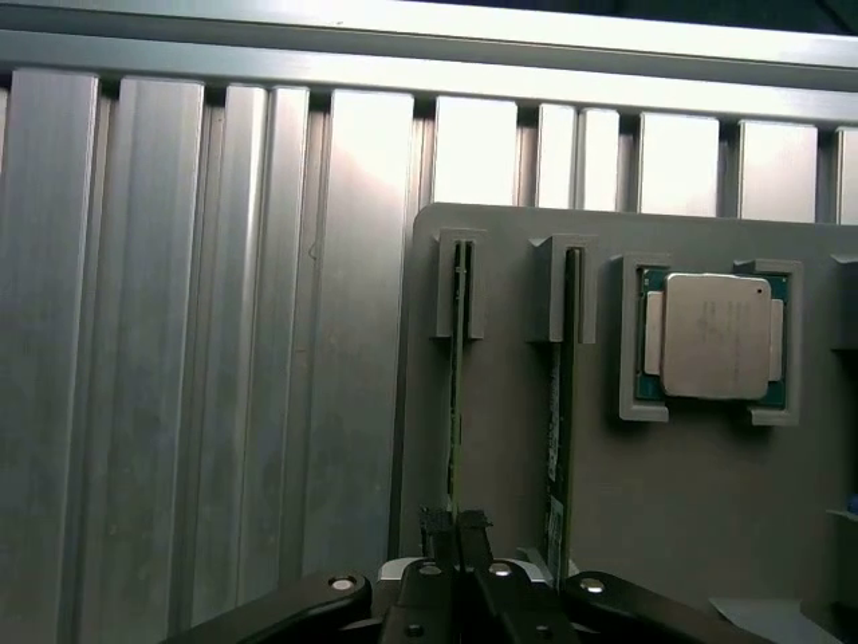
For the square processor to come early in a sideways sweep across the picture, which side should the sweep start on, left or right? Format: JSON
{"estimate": "right"}
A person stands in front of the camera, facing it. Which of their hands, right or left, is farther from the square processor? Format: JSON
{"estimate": "right"}
